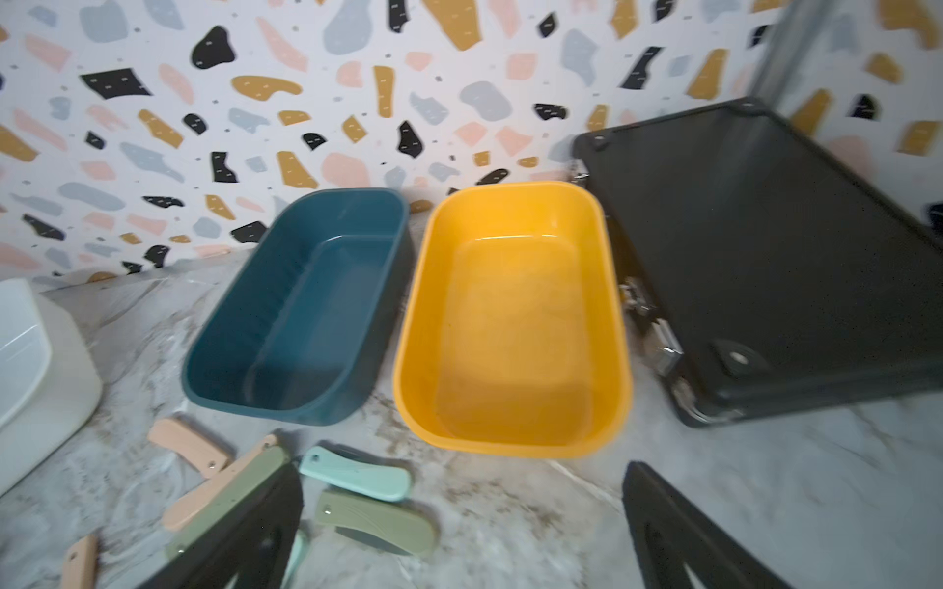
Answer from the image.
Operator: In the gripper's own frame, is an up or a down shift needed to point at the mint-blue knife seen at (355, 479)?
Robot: down
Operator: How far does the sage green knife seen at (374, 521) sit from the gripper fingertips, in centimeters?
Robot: 19.3 centimeters
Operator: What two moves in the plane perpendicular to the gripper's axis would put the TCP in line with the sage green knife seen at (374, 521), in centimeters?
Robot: 6.7 centimeters left and 16.0 centimeters down
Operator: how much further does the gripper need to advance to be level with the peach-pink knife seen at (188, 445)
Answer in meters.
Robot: 0.146 meters
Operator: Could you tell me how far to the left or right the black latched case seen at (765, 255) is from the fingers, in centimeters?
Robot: 22.7 centimeters right
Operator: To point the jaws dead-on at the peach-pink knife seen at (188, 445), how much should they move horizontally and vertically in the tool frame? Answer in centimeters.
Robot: 25.2 centimeters left and 16.3 centimeters down
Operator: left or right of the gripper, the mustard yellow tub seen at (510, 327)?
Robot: right
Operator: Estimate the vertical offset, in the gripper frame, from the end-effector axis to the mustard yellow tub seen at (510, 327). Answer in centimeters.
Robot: 8.2 centimeters down
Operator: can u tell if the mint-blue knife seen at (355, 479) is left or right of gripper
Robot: left
